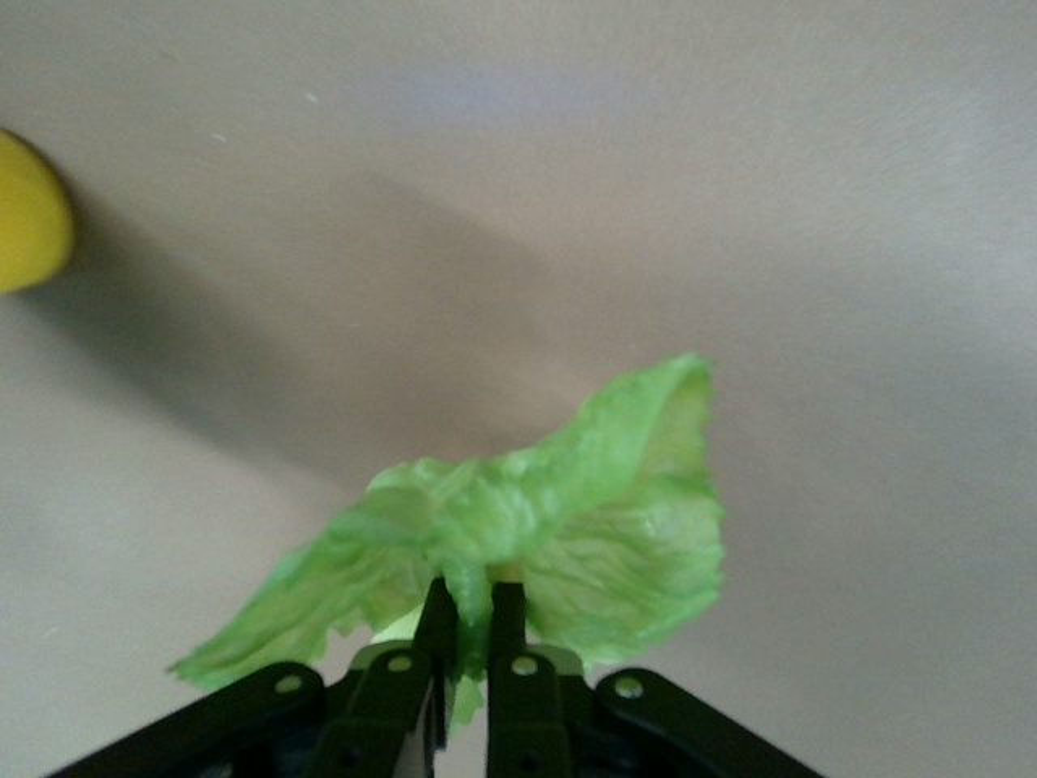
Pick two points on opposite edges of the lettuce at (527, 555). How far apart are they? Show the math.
True span ≈ 11.4 cm
Edges: (200, 686), (709, 483)
Apparent span = sqrt((709 - 200)^2 + (686 - 483)^2) = 548 px
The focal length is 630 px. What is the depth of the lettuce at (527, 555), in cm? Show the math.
Distance = focal length * true span / apparent span = 630 * 11.4 / 548 = 13.1 cm
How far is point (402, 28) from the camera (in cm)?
14.1
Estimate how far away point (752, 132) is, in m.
0.142
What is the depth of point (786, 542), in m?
0.185
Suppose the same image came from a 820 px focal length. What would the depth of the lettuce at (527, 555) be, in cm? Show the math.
Distance = focal length * true span / apparent span = 820 * 11.4 / 548 = 17.1 cm
